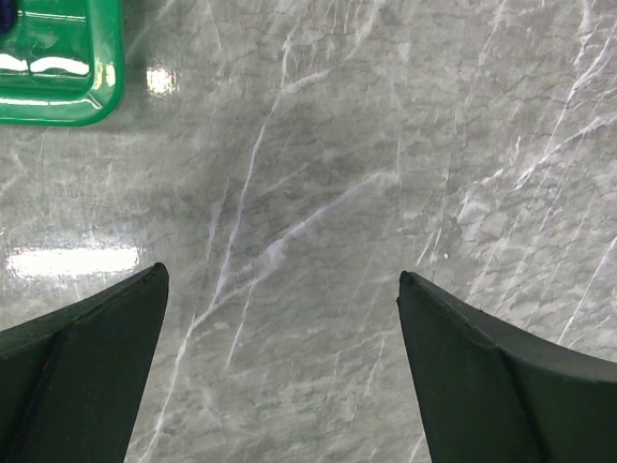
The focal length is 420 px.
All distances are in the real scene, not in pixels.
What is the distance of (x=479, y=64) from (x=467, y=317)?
0.213 metres

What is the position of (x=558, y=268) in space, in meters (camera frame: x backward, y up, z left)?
(-0.324, -0.028, -0.192)

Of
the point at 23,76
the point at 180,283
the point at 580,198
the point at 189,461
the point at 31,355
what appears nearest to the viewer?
the point at 31,355

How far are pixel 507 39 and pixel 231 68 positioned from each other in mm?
173

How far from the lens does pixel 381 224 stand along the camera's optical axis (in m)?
0.270

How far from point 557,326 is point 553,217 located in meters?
0.095

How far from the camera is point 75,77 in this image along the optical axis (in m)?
0.198

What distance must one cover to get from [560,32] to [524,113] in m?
0.054

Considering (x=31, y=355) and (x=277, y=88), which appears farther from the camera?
(x=277, y=88)

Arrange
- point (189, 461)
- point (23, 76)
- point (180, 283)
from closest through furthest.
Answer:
1. point (23, 76)
2. point (180, 283)
3. point (189, 461)

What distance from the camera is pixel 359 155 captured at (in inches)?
9.98

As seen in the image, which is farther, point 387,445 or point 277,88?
point 387,445

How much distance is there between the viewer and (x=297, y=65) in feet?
0.753

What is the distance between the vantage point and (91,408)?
95mm

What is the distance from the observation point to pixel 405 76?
0.249m

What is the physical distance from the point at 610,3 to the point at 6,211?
1.258 ft

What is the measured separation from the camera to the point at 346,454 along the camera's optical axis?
313 mm

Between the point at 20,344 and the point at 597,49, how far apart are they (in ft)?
1.156

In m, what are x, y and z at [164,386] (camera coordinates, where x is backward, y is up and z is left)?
(-0.257, -0.096, 0.089)

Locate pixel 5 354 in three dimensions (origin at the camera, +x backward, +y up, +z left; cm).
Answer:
(-7.1, -2.1, 5.3)

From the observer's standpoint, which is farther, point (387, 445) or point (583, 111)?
point (387, 445)

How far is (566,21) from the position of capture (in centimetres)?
27.0

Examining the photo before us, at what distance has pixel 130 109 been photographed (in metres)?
0.211
